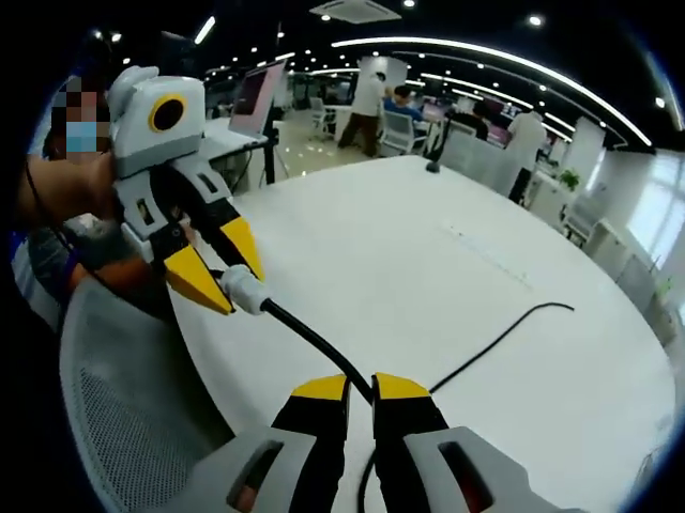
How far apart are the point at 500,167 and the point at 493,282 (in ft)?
2.838

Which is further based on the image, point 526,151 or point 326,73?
point 326,73

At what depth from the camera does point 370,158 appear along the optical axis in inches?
127.28

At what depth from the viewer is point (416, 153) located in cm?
274.3

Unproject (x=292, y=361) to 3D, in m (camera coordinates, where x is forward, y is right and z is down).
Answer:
(0.261, -0.075, 0.122)

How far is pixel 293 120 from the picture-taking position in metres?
4.311

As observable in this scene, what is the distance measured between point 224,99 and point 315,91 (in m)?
2.193

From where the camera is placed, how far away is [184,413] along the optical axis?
0.179 meters

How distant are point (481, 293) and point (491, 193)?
71.2cm

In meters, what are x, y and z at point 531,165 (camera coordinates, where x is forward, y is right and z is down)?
(1.746, 2.000, -1.123)

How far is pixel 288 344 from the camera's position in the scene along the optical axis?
277 mm

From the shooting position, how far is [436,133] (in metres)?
2.797

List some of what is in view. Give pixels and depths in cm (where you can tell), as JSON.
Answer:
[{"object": "cable", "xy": [310, 337]}, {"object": "gland", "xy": [241, 289], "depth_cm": 11.5}]

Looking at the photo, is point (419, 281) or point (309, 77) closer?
point (419, 281)

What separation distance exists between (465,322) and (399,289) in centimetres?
12.5

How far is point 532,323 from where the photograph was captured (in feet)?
1.088

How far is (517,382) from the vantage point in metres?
0.245

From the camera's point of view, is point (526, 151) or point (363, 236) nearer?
point (363, 236)
